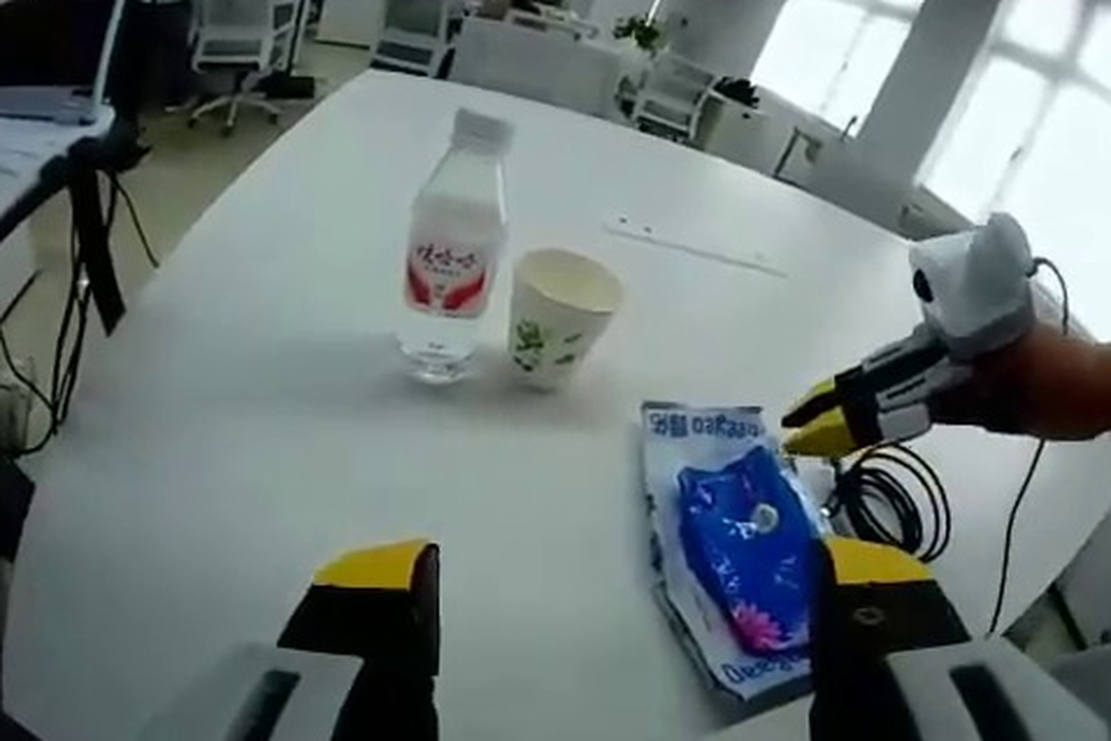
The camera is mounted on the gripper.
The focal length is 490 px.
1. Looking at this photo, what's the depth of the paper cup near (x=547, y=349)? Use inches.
approx. 12.3in
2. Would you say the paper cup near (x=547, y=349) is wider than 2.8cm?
yes
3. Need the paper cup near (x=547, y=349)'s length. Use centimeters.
approx. 8.9cm
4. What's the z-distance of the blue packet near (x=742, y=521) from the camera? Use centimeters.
approx. 28.3cm
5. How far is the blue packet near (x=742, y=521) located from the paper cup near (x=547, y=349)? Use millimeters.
approx. 165mm
